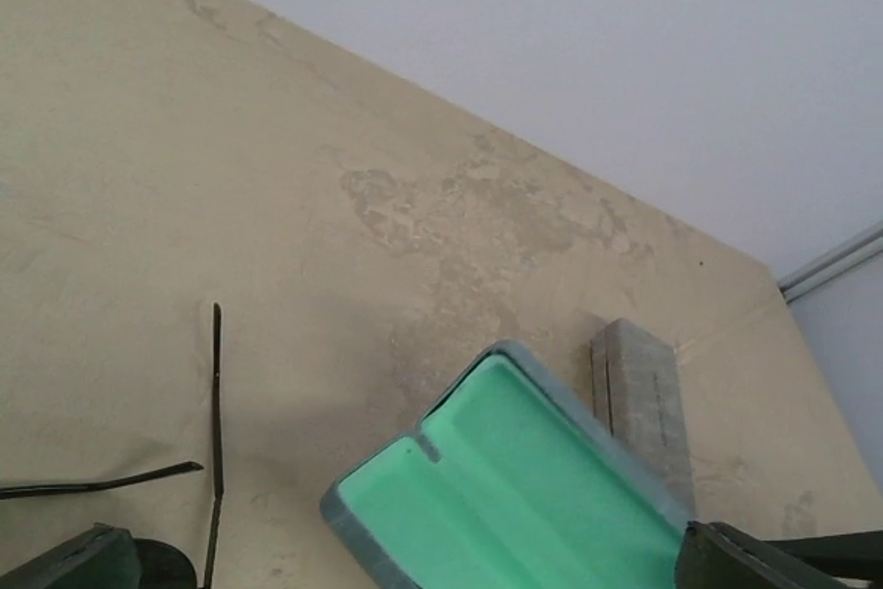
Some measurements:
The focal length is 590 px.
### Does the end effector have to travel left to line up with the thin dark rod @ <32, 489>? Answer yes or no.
Yes

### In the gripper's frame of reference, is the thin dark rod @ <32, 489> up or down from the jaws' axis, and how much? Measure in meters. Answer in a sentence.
The TCP, moving up or down in the tool frame to center on the thin dark rod @ <32, 489>, needs to go 0.085 m down.

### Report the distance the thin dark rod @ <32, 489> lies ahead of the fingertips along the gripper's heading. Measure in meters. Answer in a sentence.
The fingertips would draw even with the thin dark rod @ <32, 489> after a forward move of 0.119 m.

